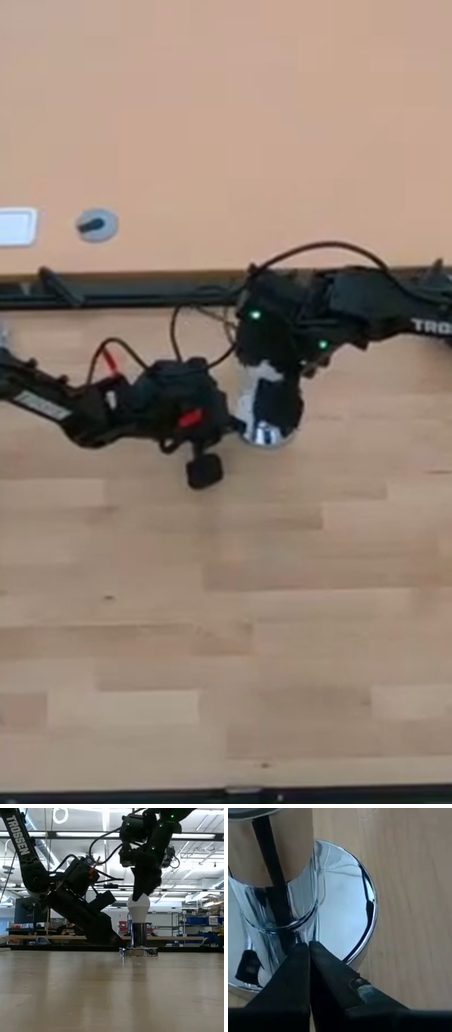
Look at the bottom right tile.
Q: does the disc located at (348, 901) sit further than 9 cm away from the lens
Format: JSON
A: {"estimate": true}
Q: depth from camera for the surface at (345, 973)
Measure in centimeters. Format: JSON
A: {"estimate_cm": 7.9}
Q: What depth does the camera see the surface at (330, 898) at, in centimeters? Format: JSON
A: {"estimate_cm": 14.0}
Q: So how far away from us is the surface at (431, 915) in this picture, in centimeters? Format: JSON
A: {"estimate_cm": 14.3}
